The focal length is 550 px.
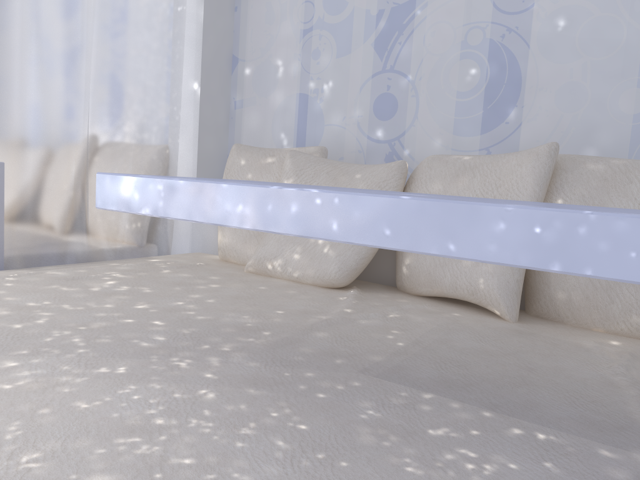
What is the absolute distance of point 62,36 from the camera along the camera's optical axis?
2.06 m

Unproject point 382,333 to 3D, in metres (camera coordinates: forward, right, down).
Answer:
(1.33, 0.15, 0.22)

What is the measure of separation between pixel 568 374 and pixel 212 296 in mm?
972

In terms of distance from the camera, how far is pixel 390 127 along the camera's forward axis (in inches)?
87.7

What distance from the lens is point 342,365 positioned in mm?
1095

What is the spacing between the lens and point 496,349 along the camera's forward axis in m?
1.26

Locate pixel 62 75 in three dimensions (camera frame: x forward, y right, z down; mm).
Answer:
(2058, -955, -612)

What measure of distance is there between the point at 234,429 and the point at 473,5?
1.81 metres

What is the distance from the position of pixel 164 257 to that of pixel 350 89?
1047 millimetres

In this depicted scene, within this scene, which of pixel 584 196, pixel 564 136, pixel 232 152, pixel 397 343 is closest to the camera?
pixel 397 343

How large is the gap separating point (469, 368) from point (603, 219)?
2.10 ft

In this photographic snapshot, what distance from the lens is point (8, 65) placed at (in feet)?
6.22

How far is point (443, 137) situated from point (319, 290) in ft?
2.59

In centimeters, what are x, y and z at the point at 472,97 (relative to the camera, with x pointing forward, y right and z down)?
(204, 56, -52)

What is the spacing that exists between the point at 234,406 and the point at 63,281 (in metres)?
1.07

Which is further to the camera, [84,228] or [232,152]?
[232,152]

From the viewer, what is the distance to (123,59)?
226 cm

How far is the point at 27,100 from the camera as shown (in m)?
1.97

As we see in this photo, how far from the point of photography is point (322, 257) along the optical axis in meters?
1.86

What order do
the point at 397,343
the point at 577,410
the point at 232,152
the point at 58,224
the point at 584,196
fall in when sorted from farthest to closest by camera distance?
the point at 232,152, the point at 58,224, the point at 584,196, the point at 397,343, the point at 577,410

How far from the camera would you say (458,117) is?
207 cm

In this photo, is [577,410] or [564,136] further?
[564,136]

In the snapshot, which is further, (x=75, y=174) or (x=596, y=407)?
(x=75, y=174)
